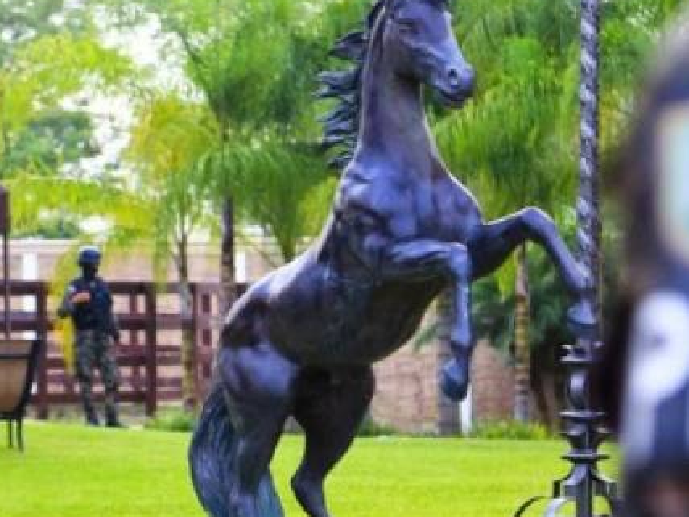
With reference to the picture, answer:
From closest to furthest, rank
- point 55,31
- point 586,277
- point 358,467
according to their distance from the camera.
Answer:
1. point 586,277
2. point 358,467
3. point 55,31

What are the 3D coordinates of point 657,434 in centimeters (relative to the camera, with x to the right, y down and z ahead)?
(15, 9, 120)

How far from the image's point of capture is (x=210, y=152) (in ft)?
91.9

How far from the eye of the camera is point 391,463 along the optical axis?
19.5 meters

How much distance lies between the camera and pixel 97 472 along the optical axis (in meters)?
18.0

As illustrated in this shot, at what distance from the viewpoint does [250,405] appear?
8.48 meters

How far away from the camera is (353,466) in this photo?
18.9 metres

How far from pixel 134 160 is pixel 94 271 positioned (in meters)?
4.09

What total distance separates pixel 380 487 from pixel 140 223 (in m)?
13.9

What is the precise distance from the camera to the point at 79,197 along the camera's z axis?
1187 inches

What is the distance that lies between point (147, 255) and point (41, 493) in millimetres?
16891

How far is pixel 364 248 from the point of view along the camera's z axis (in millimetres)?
8174

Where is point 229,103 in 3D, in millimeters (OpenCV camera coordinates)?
(-1350, -1813, 28616)

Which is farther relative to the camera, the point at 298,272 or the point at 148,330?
the point at 148,330

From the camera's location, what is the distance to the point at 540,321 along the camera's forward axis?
31384mm

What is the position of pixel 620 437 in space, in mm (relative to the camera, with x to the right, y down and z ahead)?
(145, 94, 1289)

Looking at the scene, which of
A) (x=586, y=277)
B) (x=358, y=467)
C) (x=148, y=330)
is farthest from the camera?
(x=148, y=330)

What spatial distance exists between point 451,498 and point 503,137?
10.5 metres

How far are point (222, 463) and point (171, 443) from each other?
41.5 feet

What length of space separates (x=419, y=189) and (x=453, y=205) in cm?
14

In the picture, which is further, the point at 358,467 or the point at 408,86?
the point at 358,467

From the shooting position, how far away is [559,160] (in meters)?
26.3

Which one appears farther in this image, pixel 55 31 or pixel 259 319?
pixel 55 31
